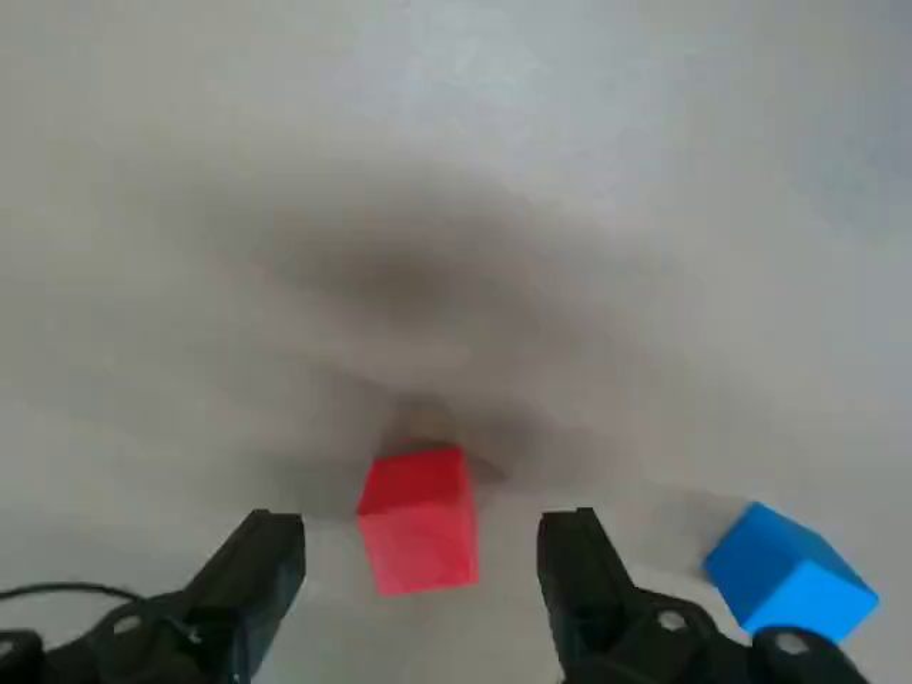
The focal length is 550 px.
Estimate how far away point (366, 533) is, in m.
0.18
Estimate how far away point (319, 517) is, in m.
0.22
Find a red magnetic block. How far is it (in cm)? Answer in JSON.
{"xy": [418, 517], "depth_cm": 17.6}
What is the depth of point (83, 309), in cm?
19.1
